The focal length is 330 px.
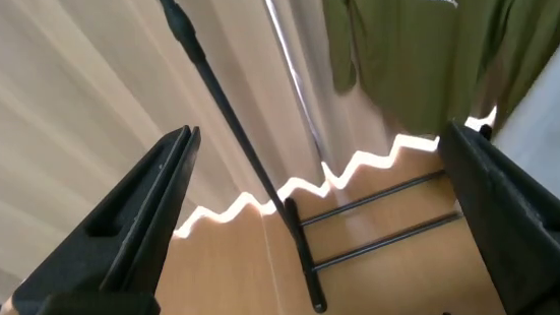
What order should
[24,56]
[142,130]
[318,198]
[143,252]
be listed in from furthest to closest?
1. [318,198]
2. [142,130]
3. [24,56]
4. [143,252]

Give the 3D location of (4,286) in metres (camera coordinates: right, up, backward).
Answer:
(-1.070, -0.501, -1.345)

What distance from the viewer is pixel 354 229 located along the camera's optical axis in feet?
3.584

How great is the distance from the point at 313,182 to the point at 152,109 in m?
0.619

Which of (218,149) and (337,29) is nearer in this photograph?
(337,29)

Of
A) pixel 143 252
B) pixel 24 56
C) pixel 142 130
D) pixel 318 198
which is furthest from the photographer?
pixel 318 198

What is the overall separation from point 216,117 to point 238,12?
0.296 m

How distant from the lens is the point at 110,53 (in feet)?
2.393

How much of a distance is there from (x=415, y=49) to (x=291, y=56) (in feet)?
1.048

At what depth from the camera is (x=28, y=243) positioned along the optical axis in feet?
4.030

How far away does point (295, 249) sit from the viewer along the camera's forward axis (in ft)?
3.673

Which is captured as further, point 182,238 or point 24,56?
point 182,238

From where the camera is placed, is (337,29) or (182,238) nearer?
(337,29)

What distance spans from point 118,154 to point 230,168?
1.150 feet

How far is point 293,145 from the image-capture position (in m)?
1.100

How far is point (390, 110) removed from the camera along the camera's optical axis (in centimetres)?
77.7

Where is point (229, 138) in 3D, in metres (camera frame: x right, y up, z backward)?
(-0.152, 0.058, -1.008)

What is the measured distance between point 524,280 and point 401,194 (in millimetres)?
1068

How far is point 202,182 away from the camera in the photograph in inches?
44.17

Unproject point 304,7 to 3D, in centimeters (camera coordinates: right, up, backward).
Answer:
(5.5, 34.0, -74.1)

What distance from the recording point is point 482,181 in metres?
0.122

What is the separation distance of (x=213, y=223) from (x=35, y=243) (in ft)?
2.085

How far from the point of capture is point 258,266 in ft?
3.698
